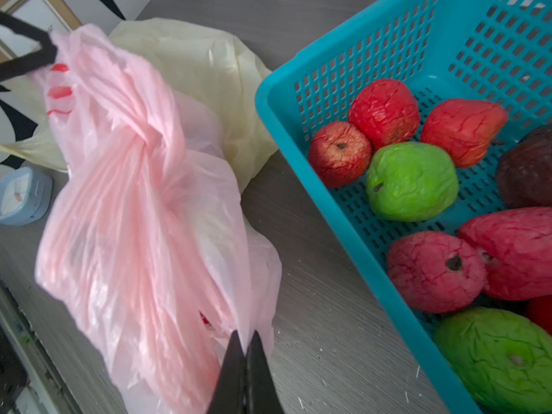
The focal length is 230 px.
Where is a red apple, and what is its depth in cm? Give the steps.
Position in the image: (341, 148)
Edges: (322, 128), (357, 178)
Apparent size = √((357 − 322)² + (178 − 128)²) = 61 px
Physical size ≈ 6.3 cm
Depth = focal length × physical size / apparent size = 230 × 6.3 / 61 = 23.8 cm
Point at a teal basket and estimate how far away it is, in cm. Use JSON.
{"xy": [506, 52], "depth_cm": 22.9}
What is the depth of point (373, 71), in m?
0.267
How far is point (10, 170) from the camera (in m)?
0.518
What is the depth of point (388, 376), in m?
0.215
